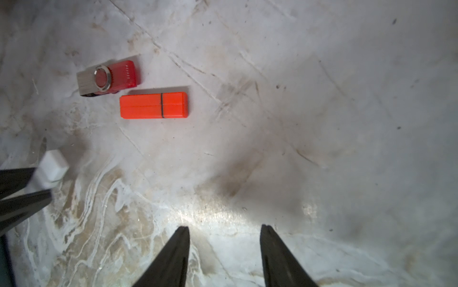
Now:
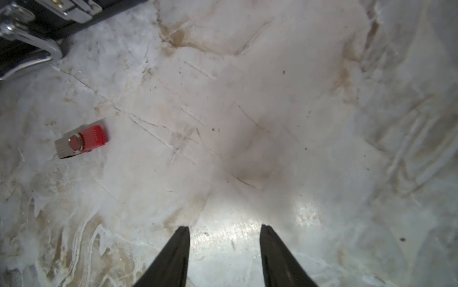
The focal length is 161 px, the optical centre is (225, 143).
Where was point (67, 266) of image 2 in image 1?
[78, 216]
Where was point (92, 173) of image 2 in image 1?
[117, 120]
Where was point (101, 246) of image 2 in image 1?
[118, 202]
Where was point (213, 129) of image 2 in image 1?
[278, 86]
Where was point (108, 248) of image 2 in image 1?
[125, 205]
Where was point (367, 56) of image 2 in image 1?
out of view
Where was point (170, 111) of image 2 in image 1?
[225, 56]
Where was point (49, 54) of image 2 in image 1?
out of view
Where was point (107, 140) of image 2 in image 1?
[140, 82]
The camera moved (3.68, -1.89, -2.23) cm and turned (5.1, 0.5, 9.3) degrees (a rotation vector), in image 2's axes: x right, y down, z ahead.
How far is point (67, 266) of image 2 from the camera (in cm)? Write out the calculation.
Match in image 1: (78, 216)
Lens distortion: small, but non-square pixels can throw off triangulation
Estimated depth ~ 17.5 cm
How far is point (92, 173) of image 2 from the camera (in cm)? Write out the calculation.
Match in image 1: (117, 120)
Lens distortion: small
Corrected for the turn = (117, 120) rotated by (-5.1, -0.5, -9.3) degrees = (114, 152)
Shift in x = 114 - 92 = 22 px
Pixels from centre = 114 - 225 = -111 px
Depth = (focal length * move right - pixels from centre * move ahead) / shift = (161 * 3.68 - (-111) * (-2.23)) / 22 = (592.48 - 247.53) / 22 = 344.95 / 22 = 15.7 cm
